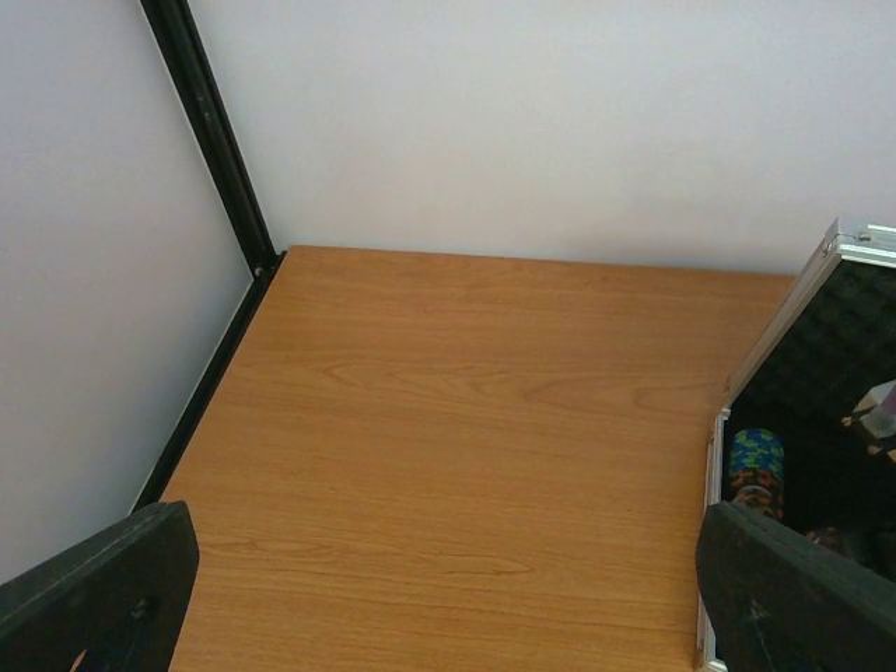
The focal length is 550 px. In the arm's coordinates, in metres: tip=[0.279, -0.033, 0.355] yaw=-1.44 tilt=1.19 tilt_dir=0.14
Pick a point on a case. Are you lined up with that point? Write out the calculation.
Case: at (840, 350)
Going straight down, the gripper lands: below the image
Offset right in the image ≈ 0.269 m
Offset up in the image ≈ 0.214 m
Image right, in the arm's axes = (cos(yaw), sin(yaw)) = (cos(-1.44), sin(-1.44)) = (0.130, -0.991)
Image up, in the arm's axes = (-sin(yaw), cos(yaw)) = (0.991, 0.130)
Move = offset right × image right + offset up × image up = 0.269 × (0.130, -0.991) + 0.214 × (0.991, 0.130) = (0.247, -0.239) m
Goal = tip + move = (0.279, -0.033) + (0.247, -0.239) = (0.526, -0.272) m
Distance to move = √(0.247² + (-0.239)²) = 0.344 m
Lined up (within 0.02 m)? 0.344 ≥ 0.02, so no
